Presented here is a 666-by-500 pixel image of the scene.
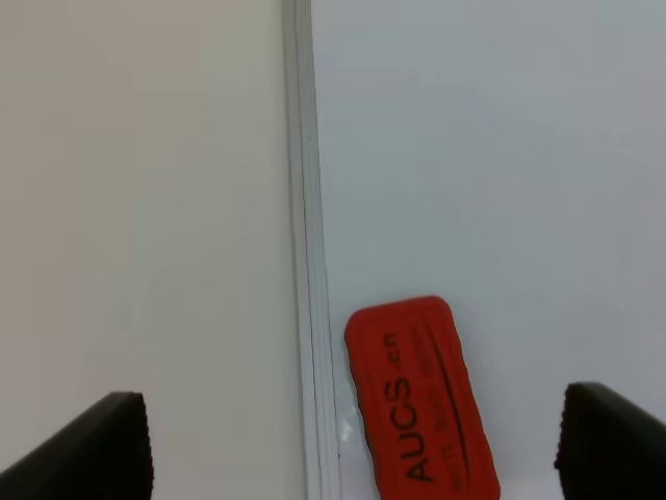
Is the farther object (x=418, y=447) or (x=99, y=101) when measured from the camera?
(x=99, y=101)

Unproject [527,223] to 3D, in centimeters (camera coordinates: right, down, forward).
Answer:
(10.9, -1.8, 36.8)

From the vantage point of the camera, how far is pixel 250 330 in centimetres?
34.4

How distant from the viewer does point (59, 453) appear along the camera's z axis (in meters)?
0.095

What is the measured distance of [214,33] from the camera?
15.29 inches

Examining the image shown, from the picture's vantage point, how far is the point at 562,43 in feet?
1.307

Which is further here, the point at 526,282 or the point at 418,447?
the point at 526,282

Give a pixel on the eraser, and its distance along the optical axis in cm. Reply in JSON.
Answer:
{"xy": [416, 401], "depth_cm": 30.9}

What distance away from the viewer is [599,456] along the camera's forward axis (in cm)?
10.7

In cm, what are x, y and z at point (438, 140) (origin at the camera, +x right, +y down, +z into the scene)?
(6.0, -6.8, 37.8)

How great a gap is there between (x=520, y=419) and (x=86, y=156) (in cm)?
28.2

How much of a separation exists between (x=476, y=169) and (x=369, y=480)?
185 millimetres

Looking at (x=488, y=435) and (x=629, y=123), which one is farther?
(x=629, y=123)

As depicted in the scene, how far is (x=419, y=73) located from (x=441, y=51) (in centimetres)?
2.1

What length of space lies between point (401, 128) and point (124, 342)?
199 millimetres

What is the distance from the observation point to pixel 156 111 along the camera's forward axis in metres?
0.373

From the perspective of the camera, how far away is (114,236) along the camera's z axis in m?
0.354

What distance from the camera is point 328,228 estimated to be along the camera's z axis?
36.1cm
